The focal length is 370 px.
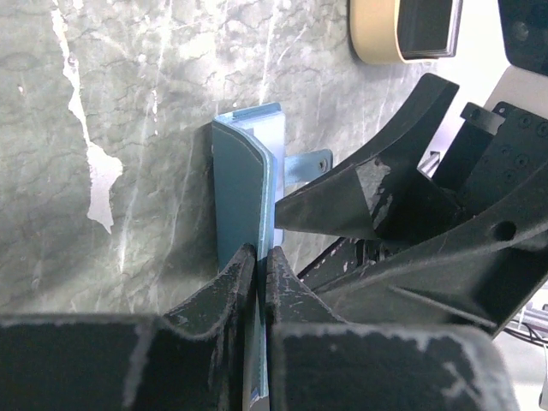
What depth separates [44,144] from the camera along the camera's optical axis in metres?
0.14

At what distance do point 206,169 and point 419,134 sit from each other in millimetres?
118

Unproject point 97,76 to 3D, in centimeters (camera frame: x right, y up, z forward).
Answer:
(-7.2, 5.2, 15.0)

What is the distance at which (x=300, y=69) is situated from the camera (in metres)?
0.27

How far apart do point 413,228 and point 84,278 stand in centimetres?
16.9

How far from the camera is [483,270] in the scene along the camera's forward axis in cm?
15.2

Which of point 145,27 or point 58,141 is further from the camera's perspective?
point 145,27

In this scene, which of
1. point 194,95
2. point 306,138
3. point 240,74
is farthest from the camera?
point 306,138

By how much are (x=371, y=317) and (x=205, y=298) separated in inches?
3.41

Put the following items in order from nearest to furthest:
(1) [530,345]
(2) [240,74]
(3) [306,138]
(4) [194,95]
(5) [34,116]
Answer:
(5) [34,116] < (4) [194,95] < (2) [240,74] < (3) [306,138] < (1) [530,345]

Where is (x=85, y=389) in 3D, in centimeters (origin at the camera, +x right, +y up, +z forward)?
(-1.6, -1.5, 3.1)

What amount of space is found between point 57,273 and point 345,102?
0.27 meters

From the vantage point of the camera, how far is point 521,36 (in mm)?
164

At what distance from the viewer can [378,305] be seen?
0.488 ft

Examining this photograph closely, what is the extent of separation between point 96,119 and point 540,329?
2.705 ft

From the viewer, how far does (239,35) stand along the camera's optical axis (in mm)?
212

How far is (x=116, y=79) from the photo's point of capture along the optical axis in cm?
15.7

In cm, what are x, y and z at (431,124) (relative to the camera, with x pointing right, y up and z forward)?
(8.4, 4.3, 19.5)

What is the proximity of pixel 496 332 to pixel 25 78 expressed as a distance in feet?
0.67

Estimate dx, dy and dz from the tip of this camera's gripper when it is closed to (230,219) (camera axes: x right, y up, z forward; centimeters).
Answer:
(-1.8, 1.1, 3.6)

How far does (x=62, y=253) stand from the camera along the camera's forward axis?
0.15 metres

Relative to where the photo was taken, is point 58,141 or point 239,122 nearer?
point 58,141

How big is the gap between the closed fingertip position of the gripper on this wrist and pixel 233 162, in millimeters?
48

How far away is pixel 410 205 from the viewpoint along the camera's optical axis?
0.21 m

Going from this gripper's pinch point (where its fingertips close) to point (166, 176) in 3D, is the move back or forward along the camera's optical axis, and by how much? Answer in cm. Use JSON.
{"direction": "forward", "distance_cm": 3.7}

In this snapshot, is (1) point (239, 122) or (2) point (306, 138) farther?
(2) point (306, 138)

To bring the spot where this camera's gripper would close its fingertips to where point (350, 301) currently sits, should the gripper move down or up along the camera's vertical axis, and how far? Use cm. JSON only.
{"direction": "down", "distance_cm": 1.9}
